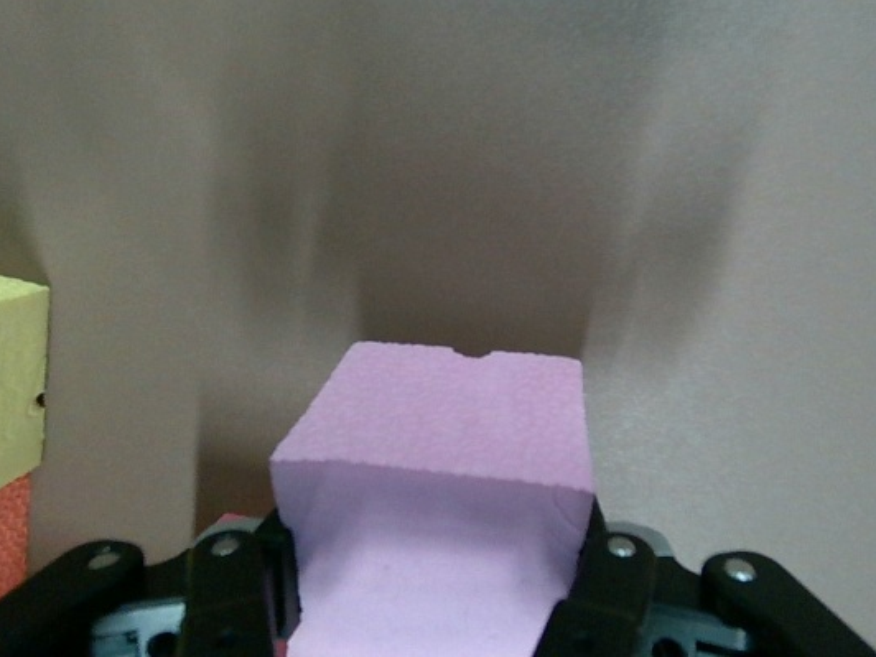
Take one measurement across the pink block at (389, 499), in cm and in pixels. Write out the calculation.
Physical size ≈ 5.9 cm
Edges: (277, 499), (591, 499)
Size in the image = 591 − 277 = 314 px
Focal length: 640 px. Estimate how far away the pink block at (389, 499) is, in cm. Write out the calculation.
Depth = focal length × physical size ÷ size in the image = 640 × 5.9 ÷ 314 = 12.0 cm
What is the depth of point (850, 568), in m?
0.19
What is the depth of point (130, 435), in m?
0.21
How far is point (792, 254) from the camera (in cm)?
17.1
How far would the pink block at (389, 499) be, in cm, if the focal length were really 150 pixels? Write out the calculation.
Depth = focal length × physical size ÷ size in the image = 150 × 5.9 ÷ 314 = 2.8 cm
